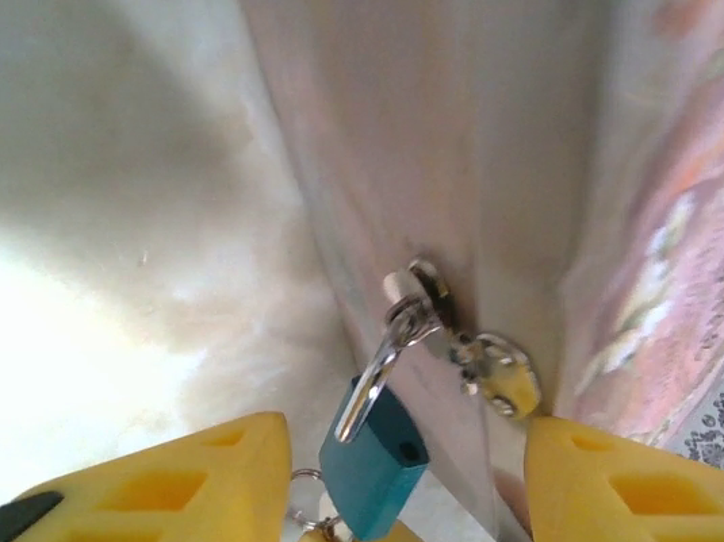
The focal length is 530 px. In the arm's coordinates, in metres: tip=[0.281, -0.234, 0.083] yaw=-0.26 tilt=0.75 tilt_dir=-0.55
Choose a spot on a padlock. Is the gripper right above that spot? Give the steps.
Padlock: at (374, 471)
Where the gripper would land: (229, 262)
Gap right in the image ≈ -0.002 m
Gap up in the image ≈ -0.016 m
Image right, in the arm's axes = (cos(yaw), sin(yaw)) = (cos(-0.26), sin(-0.26)) = (0.966, -0.257)
Image up, in the arm's axes = (-sin(yaw), cos(yaw)) = (0.257, 0.966)
Move = gap right × image right + gap up × image up = -0.002 × (0.966, -0.257) + (-0.016) × (0.257, 0.966) = (-0.006, -0.015) m
Goal = tip + move = (0.281, -0.234) + (-0.006, -0.015) = (0.275, -0.249) m
Distance to move = √((-0.006)² + (-0.015)²) = 0.016 m
Lined up (within 0.02 m)? 0.016 < 0.02, so yes
